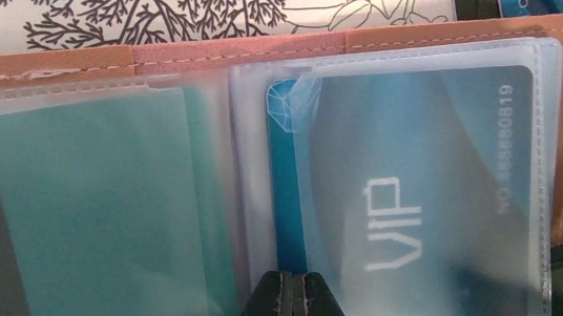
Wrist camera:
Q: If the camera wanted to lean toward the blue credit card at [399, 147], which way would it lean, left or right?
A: right
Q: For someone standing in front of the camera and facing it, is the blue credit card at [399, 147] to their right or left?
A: left
